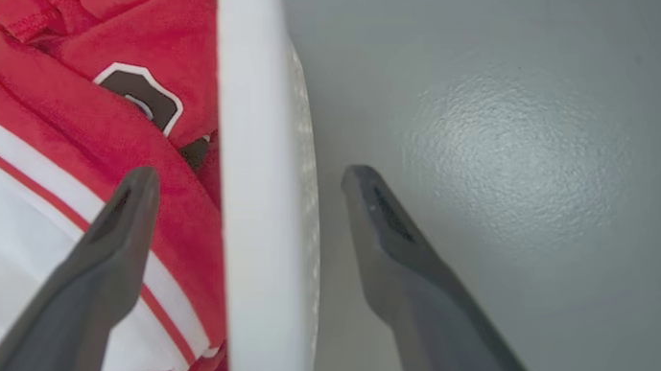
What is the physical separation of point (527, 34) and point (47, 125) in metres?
0.181

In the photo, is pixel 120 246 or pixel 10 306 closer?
pixel 120 246

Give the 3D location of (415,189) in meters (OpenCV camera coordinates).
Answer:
(0.032, 0.001, 0.197)

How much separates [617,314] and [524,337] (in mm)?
32

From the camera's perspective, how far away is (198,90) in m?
0.160

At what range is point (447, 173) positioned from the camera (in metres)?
0.195

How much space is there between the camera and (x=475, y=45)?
0.620 feet

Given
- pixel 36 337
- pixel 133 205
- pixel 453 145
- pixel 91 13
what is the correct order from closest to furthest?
1. pixel 36 337
2. pixel 133 205
3. pixel 91 13
4. pixel 453 145

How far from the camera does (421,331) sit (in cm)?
7.7

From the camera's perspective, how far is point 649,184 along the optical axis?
186 millimetres

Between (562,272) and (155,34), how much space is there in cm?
17.1

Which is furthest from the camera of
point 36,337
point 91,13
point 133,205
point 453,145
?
point 453,145

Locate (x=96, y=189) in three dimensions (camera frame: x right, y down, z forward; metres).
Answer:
(-0.080, 0.002, 0.151)

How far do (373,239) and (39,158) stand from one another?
0.127m

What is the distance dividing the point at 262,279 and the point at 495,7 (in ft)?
0.529

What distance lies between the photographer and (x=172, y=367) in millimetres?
159

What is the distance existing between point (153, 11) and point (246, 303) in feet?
0.398

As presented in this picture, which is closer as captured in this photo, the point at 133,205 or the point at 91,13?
the point at 133,205

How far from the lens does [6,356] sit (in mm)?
58

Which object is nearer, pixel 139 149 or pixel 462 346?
pixel 462 346

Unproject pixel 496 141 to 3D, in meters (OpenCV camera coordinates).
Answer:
(0.061, -0.017, 0.191)

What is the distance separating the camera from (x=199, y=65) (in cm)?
15.9

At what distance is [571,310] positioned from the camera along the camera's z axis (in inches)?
7.63
